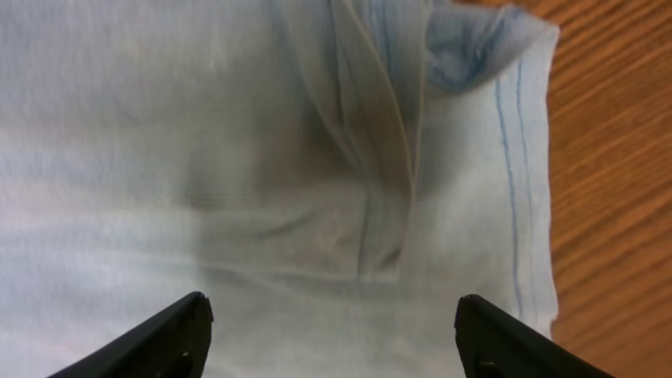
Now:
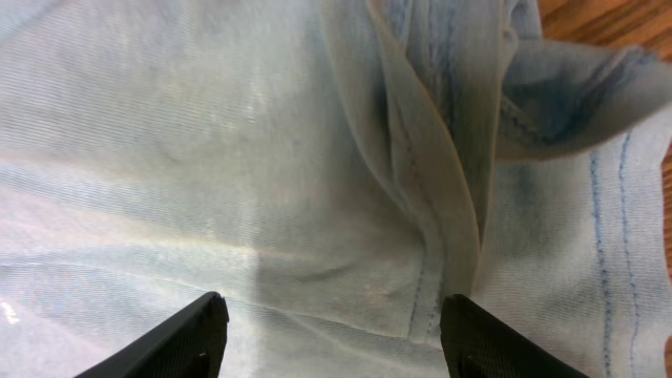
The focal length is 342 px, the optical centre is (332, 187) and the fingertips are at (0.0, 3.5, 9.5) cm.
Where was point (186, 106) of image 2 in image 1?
[146, 64]
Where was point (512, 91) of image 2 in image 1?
[431, 45]
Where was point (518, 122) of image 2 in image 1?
[437, 70]
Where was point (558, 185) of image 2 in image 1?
[471, 118]
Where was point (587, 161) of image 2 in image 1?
[492, 96]
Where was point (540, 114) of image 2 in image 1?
[452, 63]
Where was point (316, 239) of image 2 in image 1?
[269, 196]
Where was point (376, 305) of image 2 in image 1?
[327, 253]
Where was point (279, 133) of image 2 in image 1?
[240, 89]
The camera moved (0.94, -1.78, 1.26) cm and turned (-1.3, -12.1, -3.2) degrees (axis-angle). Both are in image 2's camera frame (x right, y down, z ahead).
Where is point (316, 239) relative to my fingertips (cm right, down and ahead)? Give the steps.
Match in image 1: (269, 196)
Lens distortion: small
Without the rotation = (269, 196) rotated by (1.3, 12.1, 3.2) degrees = (342, 187)
Parallax in y = 187 - 239 = -52 px
Pixels from centre = 187 - 187 = 0 px
Depth = (focal length * move down - pixels from centre * move ahead) / parallax = (342 * (-1.78) - 0 * 1.26) / (-52) = (-608.76 - 0) / (-52) = -608.76 / (-52) = 11.7 cm
Right of the camera = (x - centre x) * depth / focal length = (316 - 332) * 11.7 / 342 = -0.5 cm
Down from the camera = (y - centre y) * depth / focal length = (239 - 187) * 11.7 / 342 = 1.8 cm
Offset = (right, down, depth) - fingertips = (-0.5, 1.8, 11.7) - (0.0, 3.5, 9.5) = (-0.5, -1.7, 2.2) cm
If I closed now, would that point be between the fingertips? no
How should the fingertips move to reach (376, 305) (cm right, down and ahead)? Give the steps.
Match in image 1: (327, 253)
Lens distortion: small
Without the rotation = (327, 253) rotated by (1.3, 12.1, 3.2) degrees = (396, 248)
Parallax in y = 248 - 305 = -57 px
Pixels from centre = 248 - 187 = 61 px
Depth = (focal length * move down - pixels from centre * move ahead) / parallax = (342 * (-1.78) - 61 * 1.26) / (-57) = (-608.76 - 76.86) / (-57) = -685.62 / (-57) = 12.0 cm
Right of the camera = (x - centre x) * depth / focal length = (376 - 332) * 12.0 / 342 = 1.5 cm
Down from the camera = (y - centre y) * depth / focal length = (305 - 187) * 12.0 / 342 = 4.1 cm
Offset = (right, down, depth) - fingertips = (1.5, 4.1, 12.0) - (0.0, 3.5, 9.5) = (1.5, 0.6, 2.5) cm
If I closed now, would that point be between the fingertips? no
